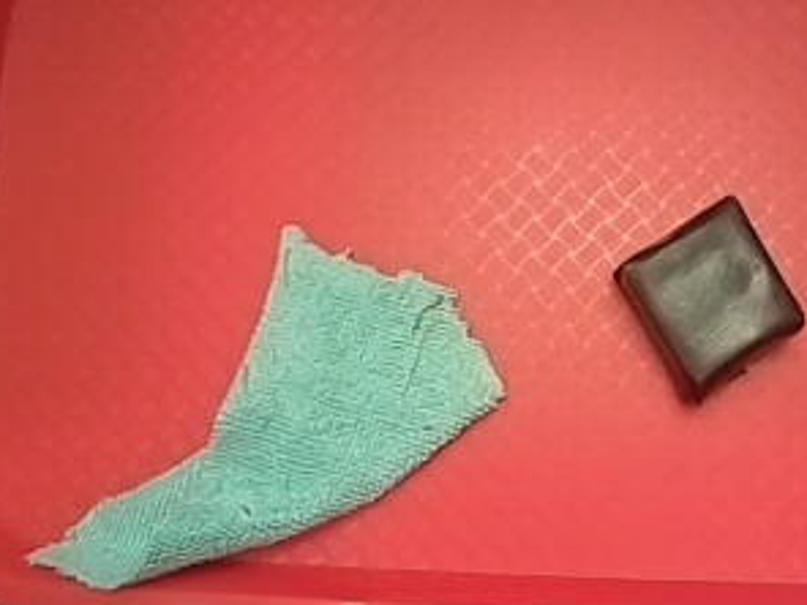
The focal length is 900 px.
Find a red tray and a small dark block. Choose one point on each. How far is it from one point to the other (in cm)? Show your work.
Red tray: pixel (519, 595), depth: about 27.0 cm
Small dark block: pixel (707, 295), depth: about 26.3 cm
Difference across the image: about 10.5 cm
Depth difference = 27.0 - 26.3 = 0.7 cm
Straight-line distance = sqrt(difference across the image^2 + depth difference^2) = sqrt(10.5^2 + 0.7^2) = 10.5 cm
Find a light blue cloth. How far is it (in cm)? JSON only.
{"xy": [303, 412], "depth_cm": 27.5}
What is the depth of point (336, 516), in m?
0.28
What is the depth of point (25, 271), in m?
0.29
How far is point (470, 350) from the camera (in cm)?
28.0
